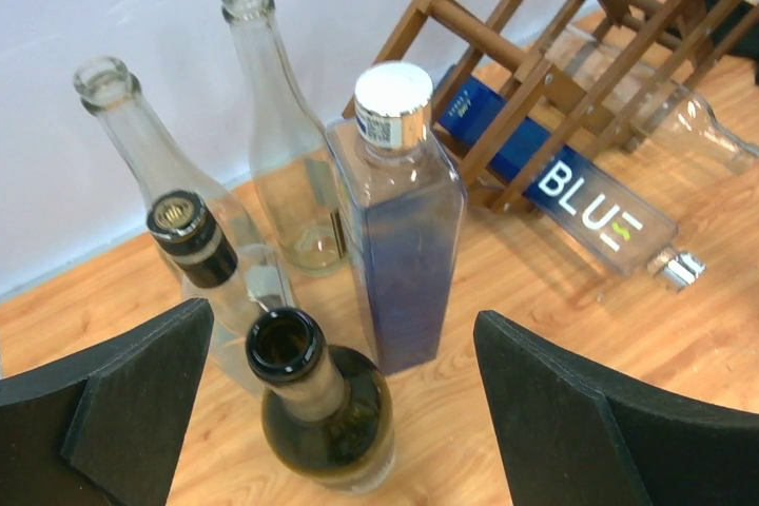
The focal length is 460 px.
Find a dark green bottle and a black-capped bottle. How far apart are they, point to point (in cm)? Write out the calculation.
Dark green bottle: pixel (327, 419), depth ≈ 22.0 cm
Black-capped bottle: pixel (234, 274), depth ≈ 25.7 cm
Offset in the image plane ≈ 8.7 cm
Depth offset = 25.7 − 22.0 = 3.7 cm
Distance = √(offset in the image plane² + depth offset²) = √(8.7² + 3.7²) = 9.5 cm
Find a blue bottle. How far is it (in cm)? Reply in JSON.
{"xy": [402, 195], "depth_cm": 21.4}
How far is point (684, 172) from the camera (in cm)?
51.8
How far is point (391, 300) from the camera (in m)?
0.30
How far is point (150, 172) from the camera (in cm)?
28.7
